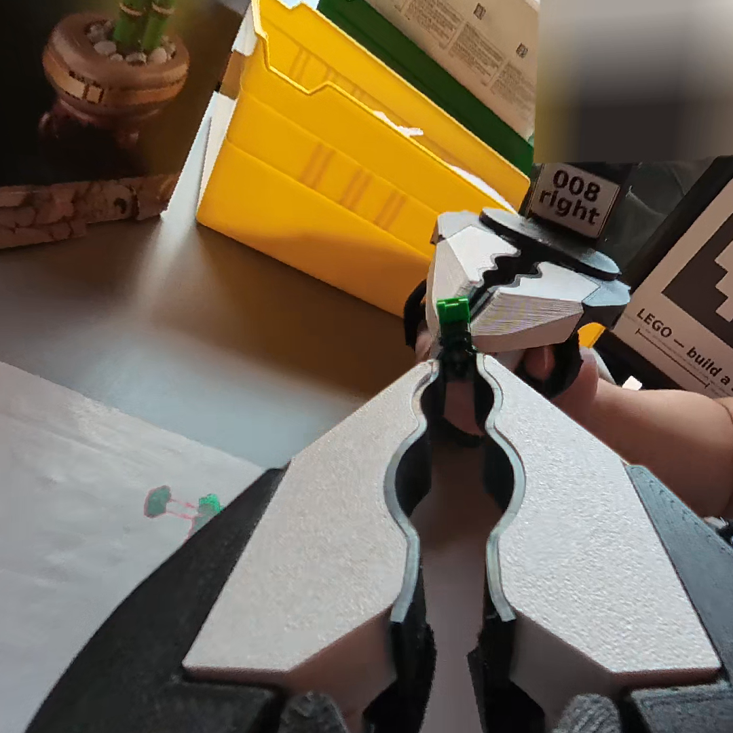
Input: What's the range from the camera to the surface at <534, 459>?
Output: 0.092m.
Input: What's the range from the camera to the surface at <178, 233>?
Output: 0.311m.
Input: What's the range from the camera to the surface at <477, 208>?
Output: 0.325m.
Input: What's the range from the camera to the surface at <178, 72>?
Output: 0.254m.
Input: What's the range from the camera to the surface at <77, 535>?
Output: 0.163m.
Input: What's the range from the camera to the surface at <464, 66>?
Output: 0.619m.
